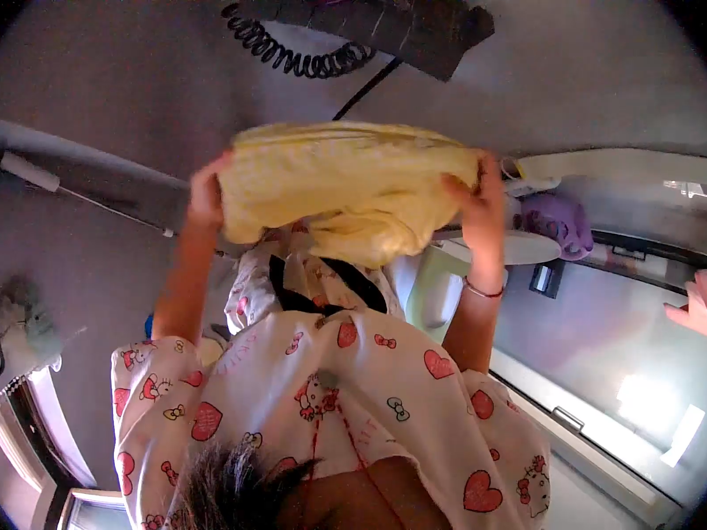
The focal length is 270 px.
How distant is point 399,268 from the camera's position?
122.2 centimetres

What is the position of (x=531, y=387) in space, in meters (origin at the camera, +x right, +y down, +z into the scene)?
(1.117, 0.753, 1.293)

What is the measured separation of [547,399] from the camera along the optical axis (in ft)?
3.680

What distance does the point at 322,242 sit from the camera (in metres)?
0.461

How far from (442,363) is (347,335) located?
10.3 cm

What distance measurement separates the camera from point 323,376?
0.793ft

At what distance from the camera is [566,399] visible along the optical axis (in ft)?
3.312

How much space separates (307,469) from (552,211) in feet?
3.246

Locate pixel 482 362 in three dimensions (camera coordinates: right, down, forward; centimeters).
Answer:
(17.8, 13.2, 32.5)

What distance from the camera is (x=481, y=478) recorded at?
5.52 inches

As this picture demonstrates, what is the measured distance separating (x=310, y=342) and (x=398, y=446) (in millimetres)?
123

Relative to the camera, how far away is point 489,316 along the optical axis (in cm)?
30.2

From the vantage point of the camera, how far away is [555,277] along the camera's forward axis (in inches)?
40.45

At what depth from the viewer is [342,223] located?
42.5cm

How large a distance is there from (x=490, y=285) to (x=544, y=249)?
2.437ft

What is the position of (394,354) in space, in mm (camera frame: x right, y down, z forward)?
(39, 83, 240)
